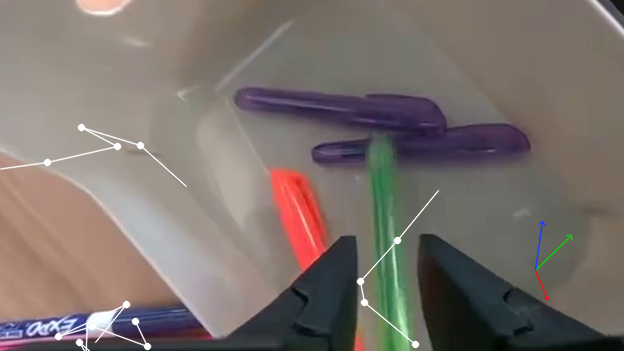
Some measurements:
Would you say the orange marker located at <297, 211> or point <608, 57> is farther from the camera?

the orange marker located at <297, 211>

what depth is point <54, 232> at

19.7 cm

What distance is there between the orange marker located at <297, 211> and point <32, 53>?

10.0 cm

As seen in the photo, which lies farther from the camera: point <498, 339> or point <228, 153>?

point <228, 153>

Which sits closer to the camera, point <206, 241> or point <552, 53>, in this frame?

point <552, 53>

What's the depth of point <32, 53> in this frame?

12.6 cm

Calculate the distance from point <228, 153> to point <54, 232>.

8.9 cm

